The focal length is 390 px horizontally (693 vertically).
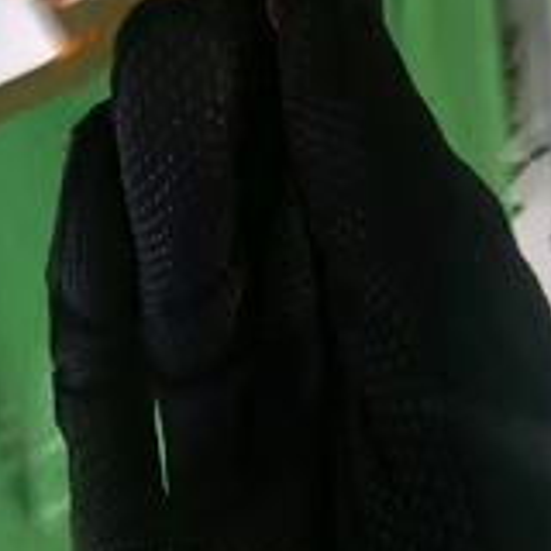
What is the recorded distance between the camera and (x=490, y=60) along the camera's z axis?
139.3cm

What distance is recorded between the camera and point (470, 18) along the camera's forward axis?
136.6 cm

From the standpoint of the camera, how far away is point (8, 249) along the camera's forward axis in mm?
1087

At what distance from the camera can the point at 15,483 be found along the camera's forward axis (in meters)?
1.14

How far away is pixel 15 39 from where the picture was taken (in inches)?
10.48

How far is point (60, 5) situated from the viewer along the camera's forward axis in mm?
256

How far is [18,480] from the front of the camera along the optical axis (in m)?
1.14

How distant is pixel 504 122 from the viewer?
1419mm

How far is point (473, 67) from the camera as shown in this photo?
1373mm
